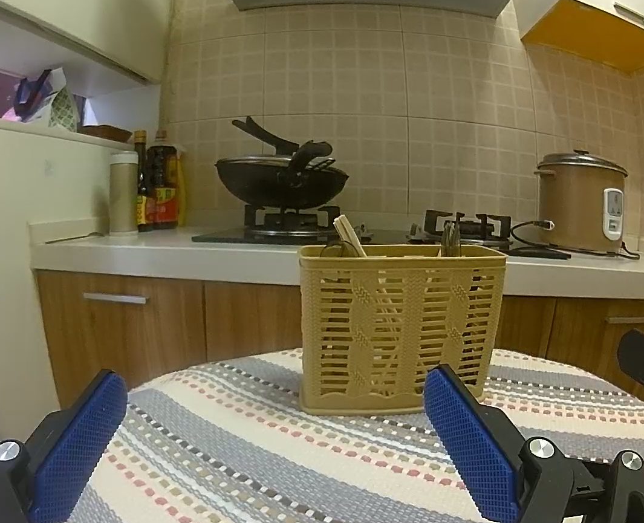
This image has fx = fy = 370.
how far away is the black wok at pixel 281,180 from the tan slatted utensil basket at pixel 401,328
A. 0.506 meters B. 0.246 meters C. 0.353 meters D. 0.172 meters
A. 0.506 meters

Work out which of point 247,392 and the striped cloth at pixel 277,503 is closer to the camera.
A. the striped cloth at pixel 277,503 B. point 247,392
A. the striped cloth at pixel 277,503

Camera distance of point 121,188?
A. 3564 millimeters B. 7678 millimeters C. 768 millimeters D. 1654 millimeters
C. 768 millimeters

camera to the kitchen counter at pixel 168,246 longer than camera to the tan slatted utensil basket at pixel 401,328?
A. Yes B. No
A. Yes

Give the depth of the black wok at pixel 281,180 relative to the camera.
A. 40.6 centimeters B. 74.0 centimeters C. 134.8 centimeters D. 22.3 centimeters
B. 74.0 centimeters

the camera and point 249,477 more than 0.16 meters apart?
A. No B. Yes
B. Yes

